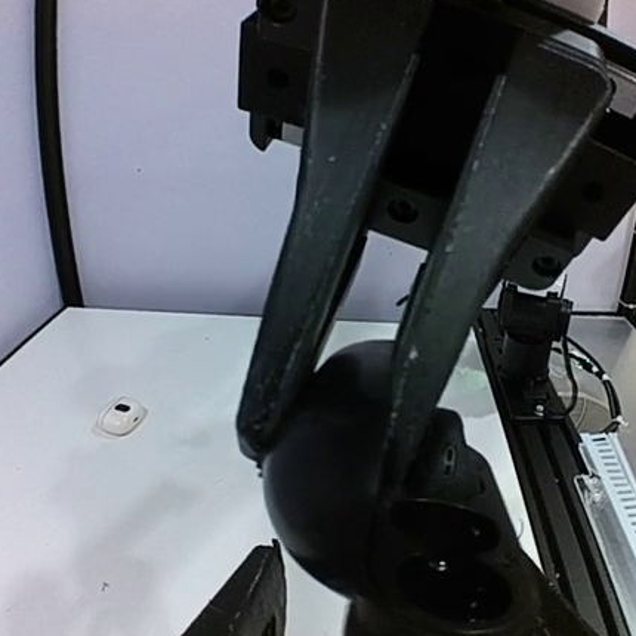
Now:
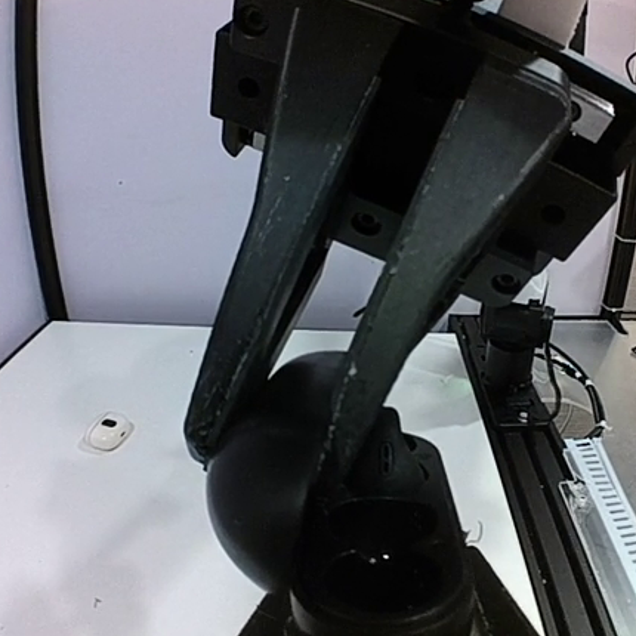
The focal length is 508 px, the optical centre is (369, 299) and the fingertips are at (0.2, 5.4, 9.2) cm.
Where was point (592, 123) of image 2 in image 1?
[627, 98]
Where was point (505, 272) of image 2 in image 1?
[545, 254]
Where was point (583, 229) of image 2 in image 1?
[621, 208]
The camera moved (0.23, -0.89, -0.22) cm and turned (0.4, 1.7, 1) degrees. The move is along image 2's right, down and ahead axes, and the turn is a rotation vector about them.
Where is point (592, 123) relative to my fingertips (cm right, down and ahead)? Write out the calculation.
In image 1: (627, 98)
Lens distortion: too large to triangulate
Estimated depth ≈ 10.3 cm
Right of the camera ≈ 5.1 cm
Down from the camera ≈ -4.0 cm
From the fingertips = (right, down, depth) - fingertips = (5.1, -4.0, 10.3) - (0.2, 5.4, 9.2) = (4.9, -9.4, 1.1) cm
Is that point where the fingertips would close? no
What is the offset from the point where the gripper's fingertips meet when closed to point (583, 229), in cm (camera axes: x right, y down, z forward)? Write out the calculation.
In image 1: (621, 208)
Lens distortion: too large to triangulate
Estimated depth ≈ 12.0 cm
Right of the camera ≈ 5.4 cm
Down from the camera ≈ -1.8 cm
From the fingertips = (right, down, depth) - fingertips = (5.4, -1.8, 12.0) - (0.2, 5.4, 9.2) = (5.2, -7.2, 2.8) cm
Is that point where the fingertips would close? no
